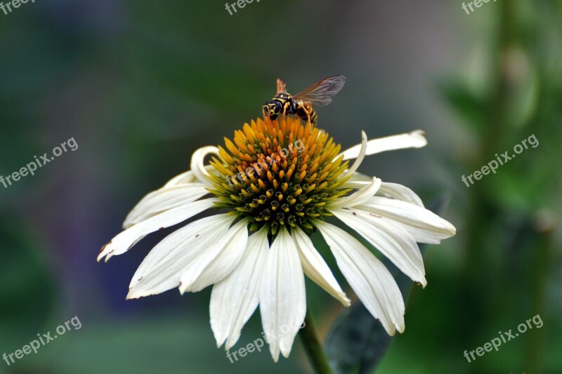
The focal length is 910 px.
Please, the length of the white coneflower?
0.075m.

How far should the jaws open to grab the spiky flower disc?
0.032m.

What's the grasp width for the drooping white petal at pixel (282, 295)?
0.009m.

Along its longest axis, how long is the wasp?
0.021m.

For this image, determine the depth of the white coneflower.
0.203m.

